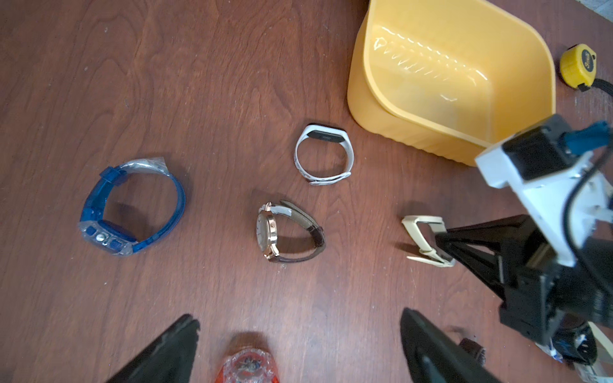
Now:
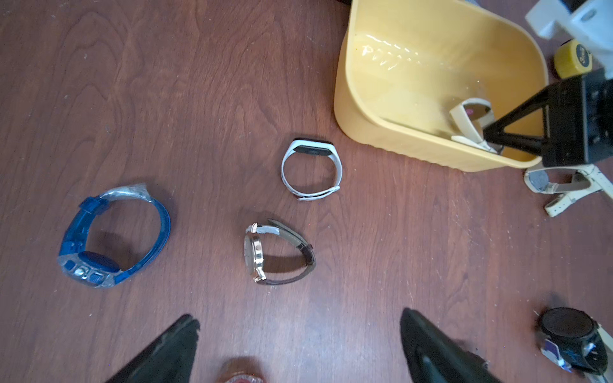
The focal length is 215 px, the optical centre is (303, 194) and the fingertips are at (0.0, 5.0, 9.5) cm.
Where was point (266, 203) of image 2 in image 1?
[278, 185]
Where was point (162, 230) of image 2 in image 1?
[178, 205]
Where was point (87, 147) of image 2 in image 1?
[105, 120]
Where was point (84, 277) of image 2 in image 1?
[104, 243]
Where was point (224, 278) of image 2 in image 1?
[236, 255]
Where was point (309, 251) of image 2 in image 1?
[319, 232]
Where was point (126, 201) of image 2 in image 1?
[143, 174]
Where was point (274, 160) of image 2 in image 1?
[288, 143]
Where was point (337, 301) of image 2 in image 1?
[344, 284]
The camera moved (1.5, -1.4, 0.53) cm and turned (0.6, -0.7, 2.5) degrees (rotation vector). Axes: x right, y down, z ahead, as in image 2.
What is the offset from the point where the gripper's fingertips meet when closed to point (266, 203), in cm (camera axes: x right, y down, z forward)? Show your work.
Match in image 1: (278, 185)
Lens distortion: small, but non-square pixels can throw off triangulation
Estimated depth ≈ 22.3 cm
Right of the camera = (x − centre x) × depth / focal length = (266 − 303) × 22.3 / 215 = -3.8 cm
Down from the camera = (y − centre y) × depth / focal length = (203 − 194) × 22.3 / 215 = 0.9 cm
Offset = (right, down, depth) − fingertips = (-3.8, 0.9, 22.3) − (0.0, 5.0, 9.5) = (-3.8, -4.1, 12.8) cm
Between the fingers? no
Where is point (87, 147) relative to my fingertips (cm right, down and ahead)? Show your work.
Match in image 1: (105, 120)
Lens distortion: small
Without the rotation = (105, 120) rotated by (-0.6, 0.7, -2.5) degrees = (108, 132)
Disparity in x = 108 − 87 = 21 px
Pixels from centre = 108 − 303 = -195 px
Depth = (focal length × move right − pixels from centre × move ahead) / disparity = (215 × 1.5 − (-195) × 0.53) / 21 = (322.5 − (-103.35)) / 21 = 425.85 / 21 = 20.3 cm
Right of the camera ≈ -20.5 cm
Down from the camera ≈ -4.1 cm
Offset = (right, down, depth) − fingertips = (-20.5, -4.1, 20.3) − (0.0, 5.0, 9.5) = (-20.5, -9.1, 10.8) cm
Between the fingers? no
